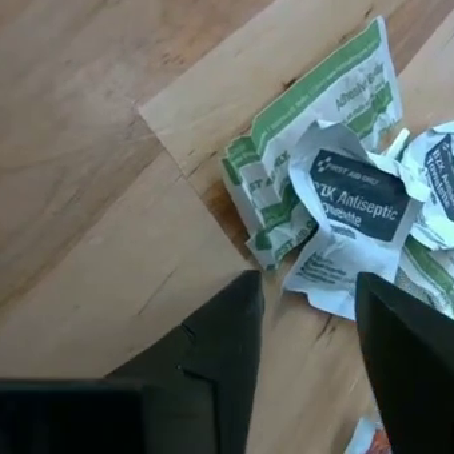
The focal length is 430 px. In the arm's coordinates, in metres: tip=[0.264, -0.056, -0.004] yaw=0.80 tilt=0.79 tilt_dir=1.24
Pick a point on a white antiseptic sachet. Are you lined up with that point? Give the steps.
White antiseptic sachet: pixel (350, 207)
Where the gripper would land if lowered straight down: (293, 290)
Offset right in the image ≈ 0.019 m
Offset up in the image ≈ 0.021 m
Image right, in the arm's axes = (cos(yaw), sin(yaw)) = (cos(0.80), sin(0.80)) = (0.697, 0.717)
Image up, in the arm's axes = (-sin(yaw), cos(yaw)) = (-0.717, 0.697)
Move = offset right * image right + offset up * image up = 0.019 * (0.697, 0.717) + 0.021 * (-0.717, 0.697) = (-0.002, 0.028) m
Goal = tip + move = (0.264, -0.056) + (-0.002, 0.028) = (0.262, -0.028) m
Length of the move = sqrt((-0.002)^2 + 0.028^2) = 0.028 m
Lined up (within 0.02 m)? 0.028 >= 0.02, so no
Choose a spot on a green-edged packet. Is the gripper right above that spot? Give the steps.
Green-edged packet: pixel (302, 120)
Where the gripper would land if lowered straight down: (293, 290)
Offset right in the image ≈ 0.000 m
Offset up in the image ≈ 0.043 m
Image right, in the arm's axes = (cos(yaw), sin(yaw)) = (cos(0.80), sin(0.80)) = (0.697, 0.717)
Image up, in the arm's axes = (-sin(yaw), cos(yaw)) = (-0.717, 0.697)
Move = offset right * image right + offset up * image up = 0.000 * (0.697, 0.717) + 0.043 * (-0.717, 0.697) = (-0.031, 0.030) m
Goal = tip + move = (0.264, -0.056) + (-0.031, 0.030) = (0.233, -0.026) m
Length of the move = sqrt((-0.031)^2 + 0.030^2) = 0.043 m
Lined up (within 0.02 m)? 0.043 >= 0.02, so no
